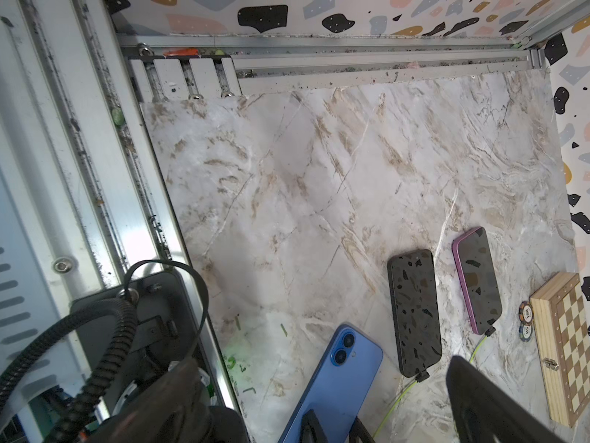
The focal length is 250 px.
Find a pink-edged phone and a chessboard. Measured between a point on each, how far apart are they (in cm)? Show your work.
Pink-edged phone: at (471, 246), depth ≈ 36.3 cm
Chessboard: at (557, 300), depth ≈ 43.3 cm
Offset across the image ≈ 21.3 cm
Depth offset = 43.3 - 36.3 = 7.0 cm
Total distance = √(offset across the image² + depth offset²) = √(21.3² + 7.0²) = 22.4 cm
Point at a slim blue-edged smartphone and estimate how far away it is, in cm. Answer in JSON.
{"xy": [345, 373], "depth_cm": 27.0}
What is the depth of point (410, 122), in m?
0.329
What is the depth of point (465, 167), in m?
0.375
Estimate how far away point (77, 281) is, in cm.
18.1
